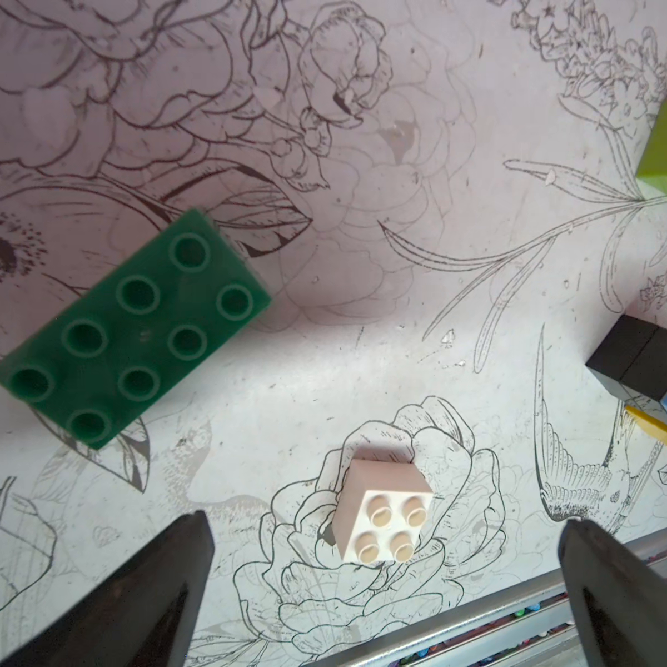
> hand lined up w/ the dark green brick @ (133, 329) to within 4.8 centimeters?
Nope
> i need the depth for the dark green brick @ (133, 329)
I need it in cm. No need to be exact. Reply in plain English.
The dark green brick @ (133, 329) is at a depth of 10 centimeters.
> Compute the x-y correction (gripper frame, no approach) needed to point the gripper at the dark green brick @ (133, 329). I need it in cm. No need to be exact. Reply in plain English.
To center the dark green brick @ (133, 329) on the tool axis, the gripper moves 7 centimeters to the left and 4 centimeters up.
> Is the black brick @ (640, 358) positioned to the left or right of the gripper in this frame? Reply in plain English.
With the gripper as reference, the black brick @ (640, 358) sits to the right.
